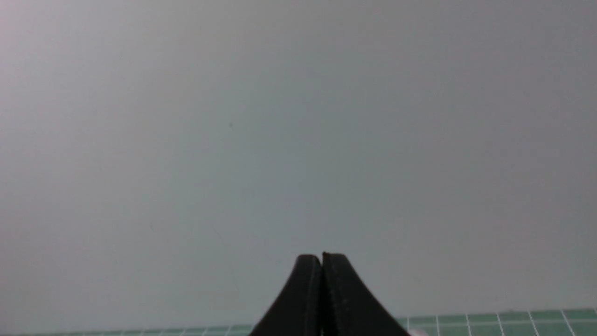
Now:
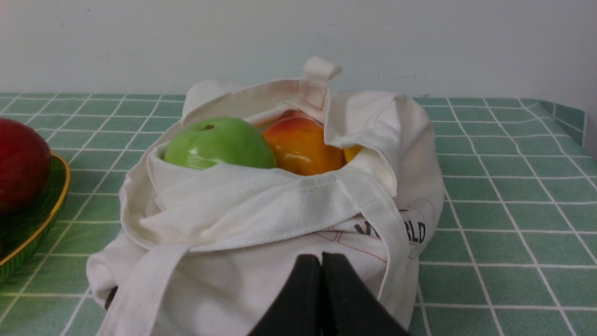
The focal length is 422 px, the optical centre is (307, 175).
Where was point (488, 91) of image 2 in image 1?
[567, 306]
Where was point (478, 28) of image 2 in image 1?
[542, 265]
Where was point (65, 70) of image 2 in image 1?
[241, 307]
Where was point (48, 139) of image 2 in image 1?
out of view
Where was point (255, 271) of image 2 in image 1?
out of view
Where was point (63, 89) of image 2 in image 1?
[238, 318]
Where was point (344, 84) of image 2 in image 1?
[442, 307]
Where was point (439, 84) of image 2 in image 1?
[522, 303]
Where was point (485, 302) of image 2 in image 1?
out of view
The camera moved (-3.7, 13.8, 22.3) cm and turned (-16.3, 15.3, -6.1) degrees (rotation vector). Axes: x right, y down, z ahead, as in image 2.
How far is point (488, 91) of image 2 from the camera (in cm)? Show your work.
In image 1: (567, 306)
Lens distortion: small
Corrected for the turn = (567, 306) rotated by (16.3, -15.3, 6.1) degrees = (416, 192)
Parallax in y = 192 - 91 = 101 px
Pixels from centre = 192 - 175 = 17 px
Depth = (focal length * move down - pixels from centre * move ahead) / parallax = (422 * 13.8 - 17 * 22.3) / 101 = (5823.6 - 379.1) / 101 = 5444.5 / 101 = 53.9 cm
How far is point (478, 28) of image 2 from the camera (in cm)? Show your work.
In image 1: (542, 265)
Lens distortion: small
Corrected for the turn = (542, 265) rotated by (16.3, -15.3, 6.1) degrees = (403, 156)
Parallax in y = 156 - 28 = 128 px
Pixels from centre = 156 - 175 = -19 px
Depth = (focal length * move down - pixels from centre * move ahead) / parallax = (422 * 13.8 - (-19) * 22.3) / 128 = (5823.6 - (-423.7)) / 128 = 6247.3 / 128 = 48.8 cm
